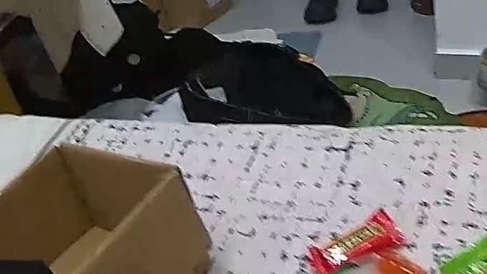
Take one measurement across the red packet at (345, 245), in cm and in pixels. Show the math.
Real size ≈ 7.2 cm
Opposite edges: (311, 260), (395, 225)
Size in the image = √((395 − 311)² + (260 − 225)²) = 91 px
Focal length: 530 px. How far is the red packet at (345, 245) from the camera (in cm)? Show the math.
Distance = focal length × real size ÷ size in the image = 530 × 7.2 ÷ 91 = 41.9 cm
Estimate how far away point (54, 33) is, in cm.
133.3
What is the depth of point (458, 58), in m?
1.42
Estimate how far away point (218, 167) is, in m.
0.54
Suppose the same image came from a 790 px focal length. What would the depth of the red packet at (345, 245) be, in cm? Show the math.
Distance = focal length × real size ÷ size in the image = 790 × 7.2 ÷ 91 = 62.5 cm
